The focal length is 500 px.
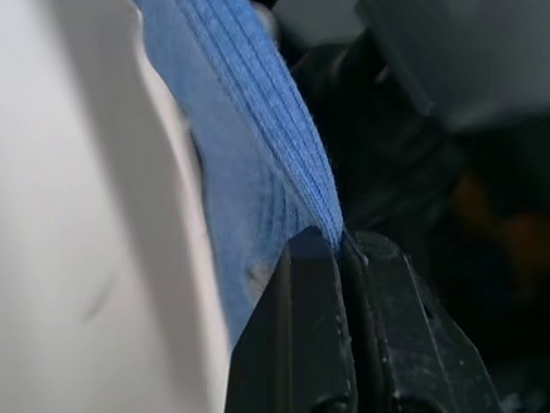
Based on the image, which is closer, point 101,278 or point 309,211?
point 309,211

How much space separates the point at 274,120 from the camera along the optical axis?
90mm

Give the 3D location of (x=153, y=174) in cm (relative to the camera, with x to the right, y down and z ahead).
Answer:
(-4.6, -1.2, 19.0)

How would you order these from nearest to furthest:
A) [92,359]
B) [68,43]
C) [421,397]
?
1. [421,397]
2. [92,359]
3. [68,43]

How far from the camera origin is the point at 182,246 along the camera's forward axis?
0.594 feet

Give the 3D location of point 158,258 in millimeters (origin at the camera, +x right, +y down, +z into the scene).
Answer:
(-41, 18, 176)

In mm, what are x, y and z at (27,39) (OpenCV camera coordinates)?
(-98, -66, 195)

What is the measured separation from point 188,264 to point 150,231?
0.018 metres

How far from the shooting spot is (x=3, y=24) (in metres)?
0.194

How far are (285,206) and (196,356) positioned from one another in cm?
9.1

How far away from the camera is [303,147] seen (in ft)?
0.294

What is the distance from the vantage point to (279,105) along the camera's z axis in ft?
0.298

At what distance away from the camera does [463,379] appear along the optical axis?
0.197 feet

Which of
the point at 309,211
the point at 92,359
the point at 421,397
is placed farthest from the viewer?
the point at 92,359

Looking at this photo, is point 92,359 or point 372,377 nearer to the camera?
point 372,377

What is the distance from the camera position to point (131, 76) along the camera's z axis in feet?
0.679

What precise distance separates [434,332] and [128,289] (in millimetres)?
125

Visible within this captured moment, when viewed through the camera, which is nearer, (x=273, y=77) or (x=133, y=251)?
(x=273, y=77)

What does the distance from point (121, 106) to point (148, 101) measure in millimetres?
11

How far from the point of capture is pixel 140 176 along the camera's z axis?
7.41 inches

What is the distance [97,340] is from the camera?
15.7cm

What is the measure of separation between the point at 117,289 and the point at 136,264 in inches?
0.42

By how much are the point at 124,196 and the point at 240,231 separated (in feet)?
0.261
